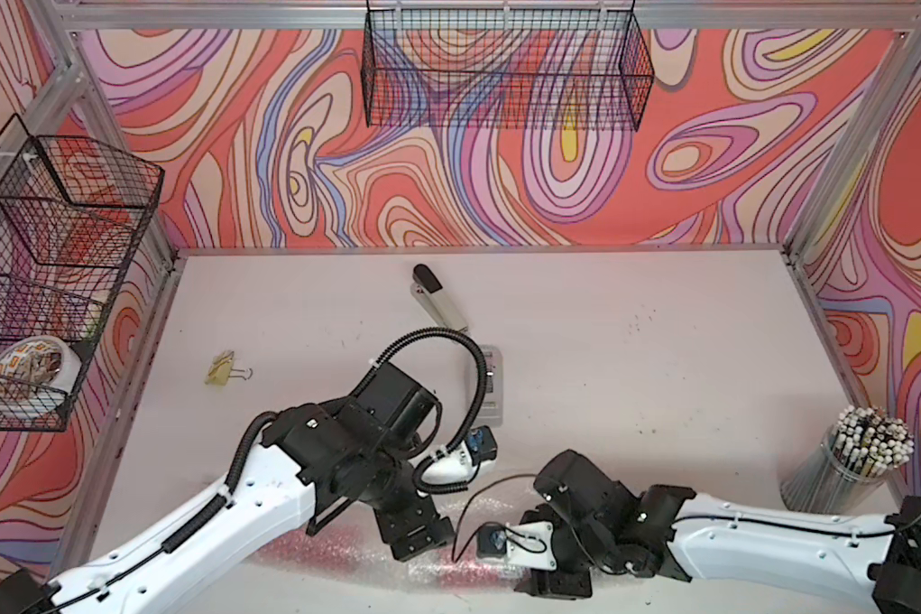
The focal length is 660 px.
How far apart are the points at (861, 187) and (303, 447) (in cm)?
101.4
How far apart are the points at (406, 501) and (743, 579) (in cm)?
31.5
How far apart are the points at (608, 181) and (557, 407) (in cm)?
41.9
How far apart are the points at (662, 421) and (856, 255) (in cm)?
44.5
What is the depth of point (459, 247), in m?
1.262
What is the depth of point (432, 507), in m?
0.667
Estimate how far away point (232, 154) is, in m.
1.109
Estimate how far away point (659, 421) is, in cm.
100.0
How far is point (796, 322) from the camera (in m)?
1.130
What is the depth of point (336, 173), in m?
1.145
